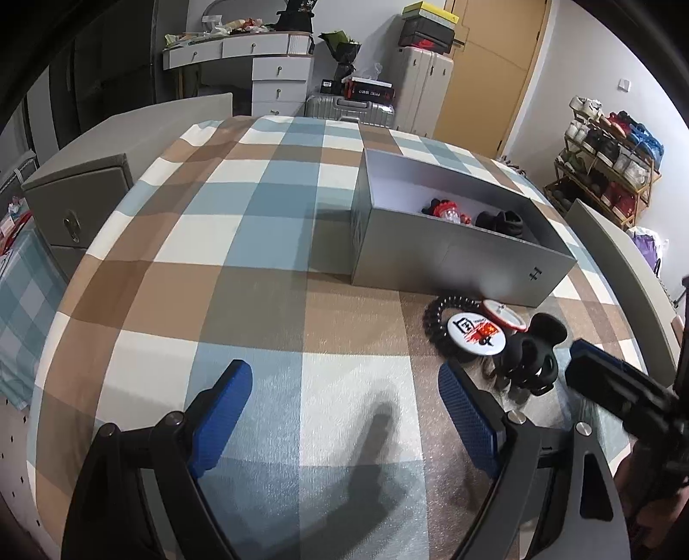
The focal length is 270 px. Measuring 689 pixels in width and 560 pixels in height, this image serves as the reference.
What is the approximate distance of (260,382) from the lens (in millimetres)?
132

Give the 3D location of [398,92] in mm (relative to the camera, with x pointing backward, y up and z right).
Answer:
(-1231, 1213, 325)

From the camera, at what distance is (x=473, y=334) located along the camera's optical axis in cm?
15.3

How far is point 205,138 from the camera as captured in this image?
32.8cm

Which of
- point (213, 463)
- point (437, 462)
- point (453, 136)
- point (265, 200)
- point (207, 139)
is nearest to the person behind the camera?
point (213, 463)

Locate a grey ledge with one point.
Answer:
(616, 258)

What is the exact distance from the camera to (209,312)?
15.2 centimetres

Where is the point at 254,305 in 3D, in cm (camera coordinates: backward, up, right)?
(-16.1, -0.7, -5.7)

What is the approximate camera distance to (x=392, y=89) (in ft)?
3.449

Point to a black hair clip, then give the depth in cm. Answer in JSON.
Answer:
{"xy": [532, 357], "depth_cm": 13.5}

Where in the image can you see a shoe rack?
(603, 159)

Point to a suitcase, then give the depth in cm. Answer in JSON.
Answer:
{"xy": [349, 107], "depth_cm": 112.6}

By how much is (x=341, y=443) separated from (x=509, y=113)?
2.651m

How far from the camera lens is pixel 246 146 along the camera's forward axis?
0.319 metres

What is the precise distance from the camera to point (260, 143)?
329mm

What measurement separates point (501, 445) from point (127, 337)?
0.201 meters

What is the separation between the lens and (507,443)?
61mm

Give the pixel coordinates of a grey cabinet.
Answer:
[82,189]

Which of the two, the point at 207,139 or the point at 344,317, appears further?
the point at 207,139

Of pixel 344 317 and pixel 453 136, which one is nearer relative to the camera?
pixel 344 317

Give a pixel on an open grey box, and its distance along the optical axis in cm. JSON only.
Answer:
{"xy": [452, 262], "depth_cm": 16.4}

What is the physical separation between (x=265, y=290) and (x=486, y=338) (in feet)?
0.483

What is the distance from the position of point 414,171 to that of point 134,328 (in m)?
0.248
